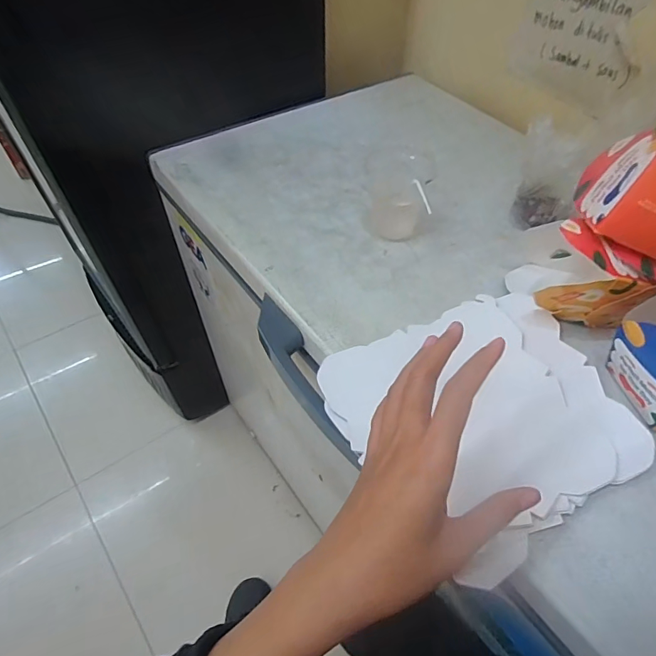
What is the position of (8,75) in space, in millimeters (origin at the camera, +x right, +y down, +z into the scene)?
(-417, -327, 634)

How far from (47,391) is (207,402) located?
58.9 centimetres

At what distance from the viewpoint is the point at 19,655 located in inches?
42.90

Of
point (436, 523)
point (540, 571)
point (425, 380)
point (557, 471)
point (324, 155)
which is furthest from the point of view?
point (324, 155)

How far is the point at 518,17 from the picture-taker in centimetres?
82.7

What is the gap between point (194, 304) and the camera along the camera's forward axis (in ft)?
3.452

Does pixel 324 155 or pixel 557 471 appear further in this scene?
pixel 324 155

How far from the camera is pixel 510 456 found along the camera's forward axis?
41.7cm

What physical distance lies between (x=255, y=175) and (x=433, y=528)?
2.198 ft

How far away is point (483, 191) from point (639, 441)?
43.9 cm

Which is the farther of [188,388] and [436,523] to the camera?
[188,388]

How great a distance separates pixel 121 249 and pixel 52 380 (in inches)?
34.70

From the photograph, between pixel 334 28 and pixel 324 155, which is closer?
pixel 324 155

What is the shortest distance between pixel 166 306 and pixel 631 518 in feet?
2.950

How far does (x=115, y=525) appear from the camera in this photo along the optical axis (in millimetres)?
1183

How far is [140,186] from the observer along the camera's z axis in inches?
32.34

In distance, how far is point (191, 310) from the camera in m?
1.059

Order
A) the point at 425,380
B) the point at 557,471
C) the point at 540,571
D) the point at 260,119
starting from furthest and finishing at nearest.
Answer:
1. the point at 260,119
2. the point at 557,471
3. the point at 540,571
4. the point at 425,380

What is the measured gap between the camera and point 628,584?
0.360m

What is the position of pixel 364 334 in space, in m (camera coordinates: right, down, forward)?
(0.045, 0.010, 0.528)

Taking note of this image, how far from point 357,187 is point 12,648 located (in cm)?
137.2

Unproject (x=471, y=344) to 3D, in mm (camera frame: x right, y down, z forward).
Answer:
(165, 20, 498)

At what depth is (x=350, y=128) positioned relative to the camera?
0.823 metres
